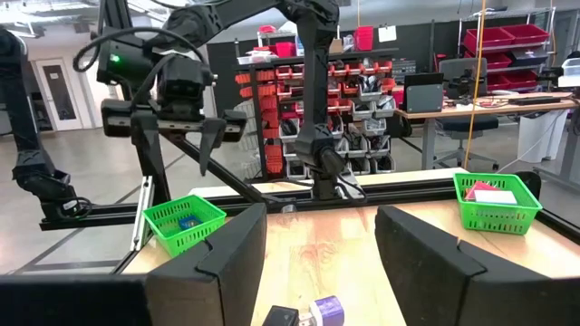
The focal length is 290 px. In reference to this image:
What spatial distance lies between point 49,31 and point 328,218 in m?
5.869

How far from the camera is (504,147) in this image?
3.389m

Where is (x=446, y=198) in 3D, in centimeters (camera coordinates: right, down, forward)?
(32.9, 7.2, 62.1)

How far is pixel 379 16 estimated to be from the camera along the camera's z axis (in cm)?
458.5

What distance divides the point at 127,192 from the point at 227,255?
124.60 inches

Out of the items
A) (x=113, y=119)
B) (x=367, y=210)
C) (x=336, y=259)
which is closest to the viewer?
(x=113, y=119)

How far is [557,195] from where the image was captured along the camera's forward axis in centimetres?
232.7

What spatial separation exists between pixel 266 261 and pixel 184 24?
0.373 meters

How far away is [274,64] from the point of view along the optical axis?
2.444m

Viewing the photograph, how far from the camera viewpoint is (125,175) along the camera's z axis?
3.278m

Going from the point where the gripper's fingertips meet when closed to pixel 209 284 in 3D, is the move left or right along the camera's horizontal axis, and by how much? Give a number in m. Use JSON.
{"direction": "left", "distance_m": 0.026}

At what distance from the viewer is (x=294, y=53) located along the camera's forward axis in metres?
2.505

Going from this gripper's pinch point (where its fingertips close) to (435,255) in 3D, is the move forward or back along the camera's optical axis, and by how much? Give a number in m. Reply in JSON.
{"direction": "back", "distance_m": 0.041}

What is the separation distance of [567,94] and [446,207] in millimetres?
2411

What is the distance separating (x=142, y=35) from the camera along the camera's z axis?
0.415 meters

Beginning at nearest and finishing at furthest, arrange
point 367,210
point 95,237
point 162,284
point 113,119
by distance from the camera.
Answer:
point 162,284, point 113,119, point 367,210, point 95,237

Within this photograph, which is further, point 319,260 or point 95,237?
point 95,237

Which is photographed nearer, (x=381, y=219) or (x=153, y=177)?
(x=381, y=219)

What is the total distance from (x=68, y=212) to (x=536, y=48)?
565.7cm

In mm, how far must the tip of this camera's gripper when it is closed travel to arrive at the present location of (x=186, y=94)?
324

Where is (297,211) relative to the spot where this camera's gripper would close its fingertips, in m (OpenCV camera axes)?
(0.002, 0.081, 0.520)

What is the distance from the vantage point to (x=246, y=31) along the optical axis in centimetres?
455.8

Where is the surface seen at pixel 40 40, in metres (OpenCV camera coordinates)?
(-3.894, -1.933, 4.495)

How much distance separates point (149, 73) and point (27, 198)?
3.948 metres

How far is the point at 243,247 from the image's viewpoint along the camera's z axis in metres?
0.073

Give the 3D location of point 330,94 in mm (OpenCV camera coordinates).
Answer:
(291, -533, 2221)

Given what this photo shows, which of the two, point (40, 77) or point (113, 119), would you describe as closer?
point (113, 119)
